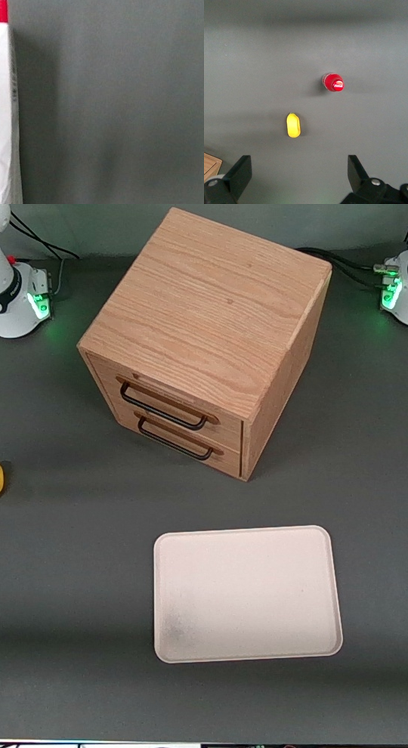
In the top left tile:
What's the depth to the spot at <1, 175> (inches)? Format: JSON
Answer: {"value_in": 4.5}
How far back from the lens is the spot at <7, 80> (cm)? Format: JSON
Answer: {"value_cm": 11.9}
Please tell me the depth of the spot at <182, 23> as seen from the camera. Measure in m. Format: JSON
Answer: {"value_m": 0.241}
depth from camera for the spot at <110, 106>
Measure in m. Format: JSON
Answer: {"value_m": 0.231}
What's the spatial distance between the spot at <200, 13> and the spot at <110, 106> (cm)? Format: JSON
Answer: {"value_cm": 8.7}
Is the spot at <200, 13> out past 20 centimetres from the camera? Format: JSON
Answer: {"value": true}
